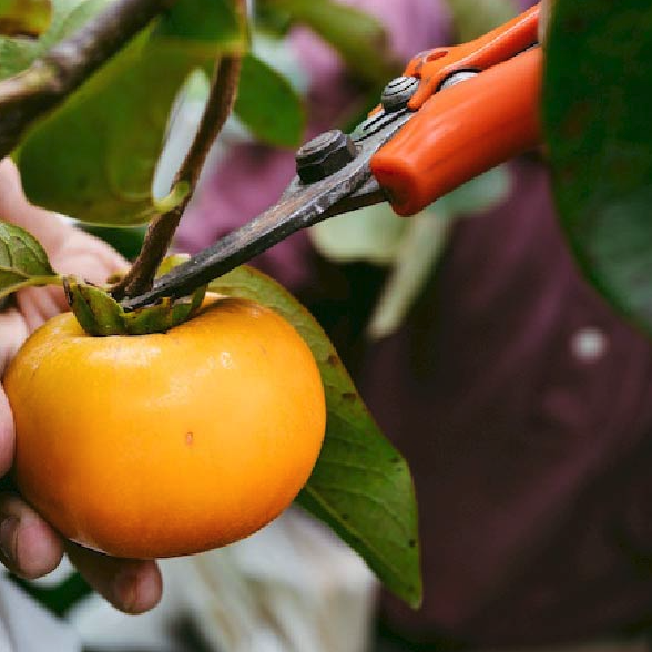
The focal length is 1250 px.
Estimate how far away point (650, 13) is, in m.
0.247
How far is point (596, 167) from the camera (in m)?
0.250
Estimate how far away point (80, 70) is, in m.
0.264
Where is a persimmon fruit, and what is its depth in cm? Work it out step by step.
Position in the image: (166, 430)
Endpoints: (16, 449), (323, 408)
Size in the image = √((323 − 16)² + (449 − 408)²) = 310 px
Real size ≈ 8.0 cm
Distance = focal length × real size ÷ size in the image = 1250 × 8.0 ÷ 310 = 32.3 cm
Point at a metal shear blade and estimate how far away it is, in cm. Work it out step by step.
Position in the image: (284, 215)
Endpoints: (125, 308), (411, 115)
Size in the image = √((411 − 125)² + (308 − 115)²) = 345 px
Real size ≈ 9.3 cm
Distance = focal length × real size ÷ size in the image = 1250 × 9.3 ÷ 345 = 33.7 cm
